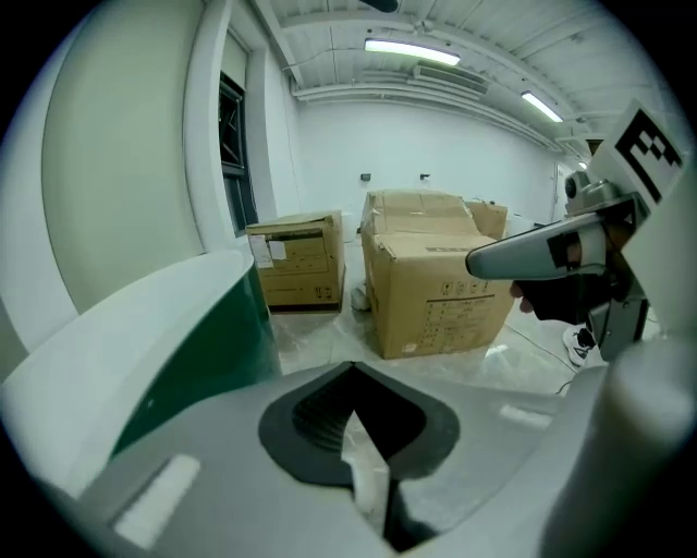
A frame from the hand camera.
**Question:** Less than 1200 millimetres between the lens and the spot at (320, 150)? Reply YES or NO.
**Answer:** NO

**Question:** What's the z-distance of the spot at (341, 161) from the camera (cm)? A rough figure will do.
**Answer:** roughly 250 centimetres

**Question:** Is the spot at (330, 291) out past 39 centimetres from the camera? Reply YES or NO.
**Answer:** YES

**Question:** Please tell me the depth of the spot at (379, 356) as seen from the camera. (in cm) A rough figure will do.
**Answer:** roughly 65 centimetres

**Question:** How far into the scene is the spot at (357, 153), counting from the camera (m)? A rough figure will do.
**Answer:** roughly 2.45 metres

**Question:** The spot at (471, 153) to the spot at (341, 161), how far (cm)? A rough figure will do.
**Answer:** roughly 259 centimetres

